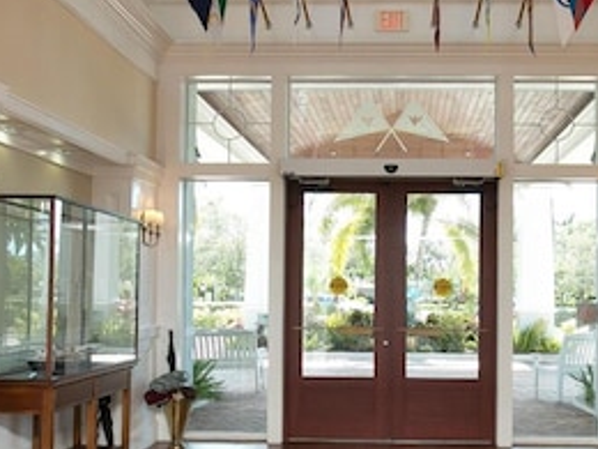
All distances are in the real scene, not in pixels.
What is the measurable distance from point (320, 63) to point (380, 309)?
7.51 ft

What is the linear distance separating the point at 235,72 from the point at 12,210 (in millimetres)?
3033

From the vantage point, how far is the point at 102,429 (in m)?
7.62

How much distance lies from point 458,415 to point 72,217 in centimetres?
390

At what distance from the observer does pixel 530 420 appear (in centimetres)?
818

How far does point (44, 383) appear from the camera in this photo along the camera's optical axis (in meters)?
5.46

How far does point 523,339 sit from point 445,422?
40.6 inches

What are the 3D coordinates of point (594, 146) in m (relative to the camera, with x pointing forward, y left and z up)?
(7.91, -2.68, 0.71)

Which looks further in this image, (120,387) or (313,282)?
(313,282)

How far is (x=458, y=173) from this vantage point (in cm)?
783

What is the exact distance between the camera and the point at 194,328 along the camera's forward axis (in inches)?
329

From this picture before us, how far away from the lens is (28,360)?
5863mm

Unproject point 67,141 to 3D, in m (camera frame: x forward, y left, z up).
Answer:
(6.29, 1.55, 0.56)

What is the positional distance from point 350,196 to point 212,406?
2350 millimetres

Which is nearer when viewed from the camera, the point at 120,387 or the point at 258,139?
the point at 120,387

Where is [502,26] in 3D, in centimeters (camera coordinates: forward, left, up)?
(789, -182, 176)

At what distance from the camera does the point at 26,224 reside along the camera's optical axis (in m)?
5.91

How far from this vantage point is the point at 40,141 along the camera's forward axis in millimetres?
6357

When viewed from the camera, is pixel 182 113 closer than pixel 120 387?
No

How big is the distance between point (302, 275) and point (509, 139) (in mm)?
2236

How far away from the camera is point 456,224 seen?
808cm
